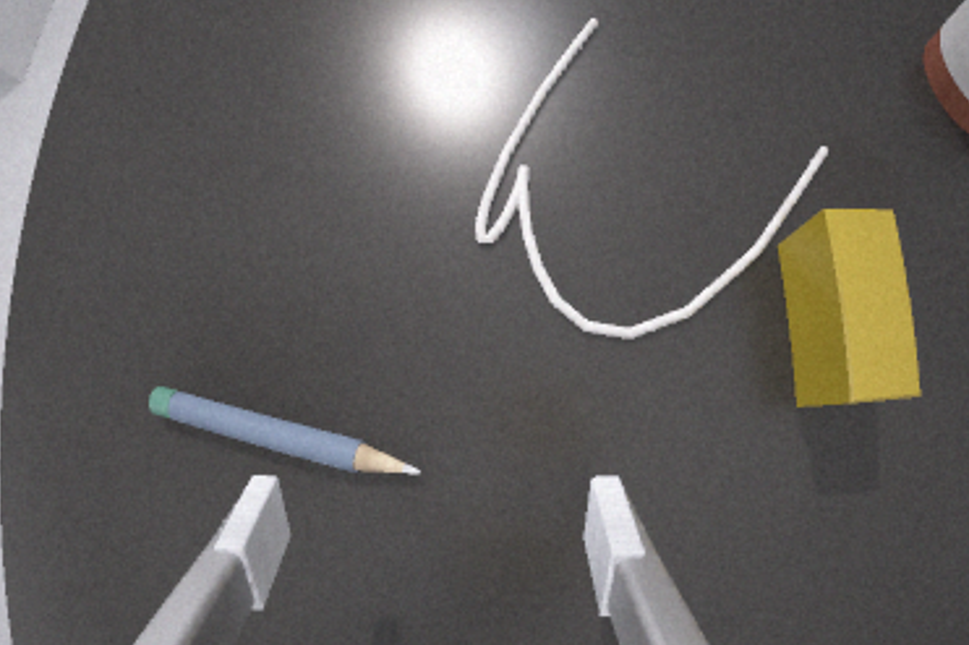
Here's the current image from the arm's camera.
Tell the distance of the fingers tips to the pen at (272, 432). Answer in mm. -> 80 mm.
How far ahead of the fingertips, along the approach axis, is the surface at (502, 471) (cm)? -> 5.1 cm.
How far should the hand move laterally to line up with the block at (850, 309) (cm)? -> 11.0 cm to the right.
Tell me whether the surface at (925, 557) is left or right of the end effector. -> Right.
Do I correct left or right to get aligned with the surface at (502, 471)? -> Right.
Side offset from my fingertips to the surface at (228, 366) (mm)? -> 79 mm to the left.
